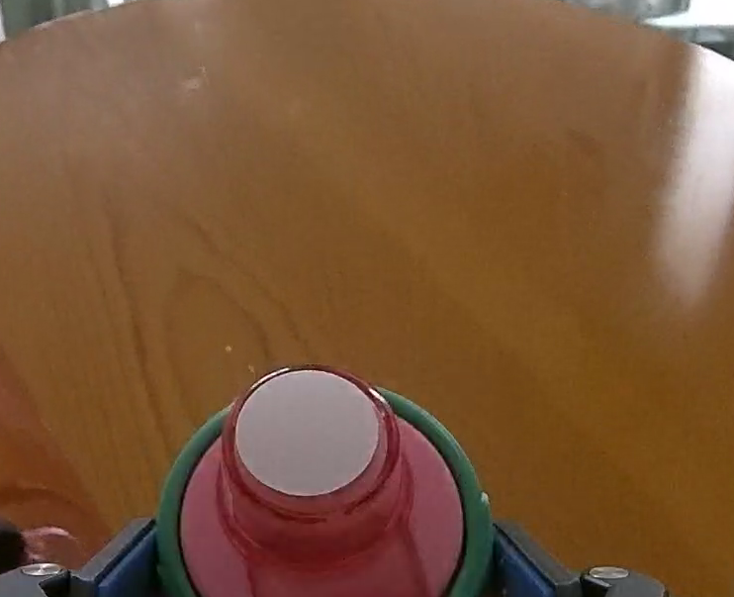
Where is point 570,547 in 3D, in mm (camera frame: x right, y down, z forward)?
(74, 88, 248)

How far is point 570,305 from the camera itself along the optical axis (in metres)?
0.337

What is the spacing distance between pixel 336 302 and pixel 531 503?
0.440ft

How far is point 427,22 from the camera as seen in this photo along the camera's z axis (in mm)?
585

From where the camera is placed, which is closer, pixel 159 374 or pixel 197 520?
pixel 197 520

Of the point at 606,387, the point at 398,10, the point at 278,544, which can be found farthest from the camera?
the point at 398,10

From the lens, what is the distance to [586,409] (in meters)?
0.292

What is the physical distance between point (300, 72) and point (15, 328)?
0.284 m

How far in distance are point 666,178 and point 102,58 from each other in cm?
45.7

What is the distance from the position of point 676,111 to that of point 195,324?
0.352 meters

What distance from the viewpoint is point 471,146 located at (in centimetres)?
43.8

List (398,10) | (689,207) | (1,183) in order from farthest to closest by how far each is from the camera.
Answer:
(398,10) → (1,183) → (689,207)

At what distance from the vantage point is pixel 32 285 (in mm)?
370

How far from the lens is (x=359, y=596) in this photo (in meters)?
0.109

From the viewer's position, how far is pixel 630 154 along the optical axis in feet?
1.408

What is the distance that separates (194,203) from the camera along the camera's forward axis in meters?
0.411

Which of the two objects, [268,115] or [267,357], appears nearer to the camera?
[267,357]

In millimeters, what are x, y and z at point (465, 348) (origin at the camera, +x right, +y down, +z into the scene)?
(43, 22, 320)

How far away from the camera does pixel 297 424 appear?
0.112 metres

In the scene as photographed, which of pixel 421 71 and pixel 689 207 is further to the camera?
pixel 421 71

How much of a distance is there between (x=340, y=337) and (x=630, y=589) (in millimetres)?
246

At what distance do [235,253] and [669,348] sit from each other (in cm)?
21.7

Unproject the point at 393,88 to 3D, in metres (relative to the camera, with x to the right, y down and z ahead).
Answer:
(0.019, -0.146, 0.498)
